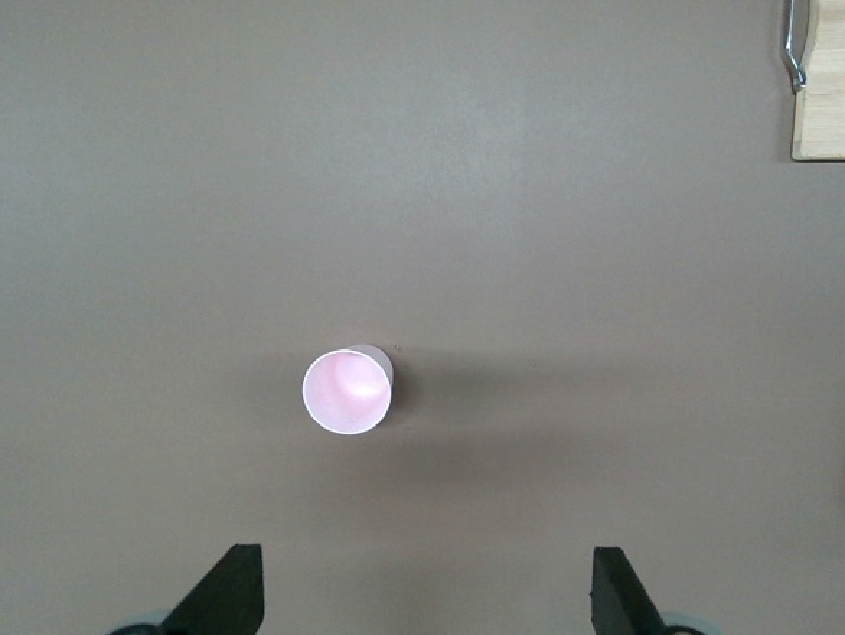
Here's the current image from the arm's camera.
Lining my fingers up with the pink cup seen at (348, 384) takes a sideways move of 108 millimeters left.
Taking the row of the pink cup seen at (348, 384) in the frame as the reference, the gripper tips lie below it.
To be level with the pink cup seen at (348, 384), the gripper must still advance 397 millimeters.
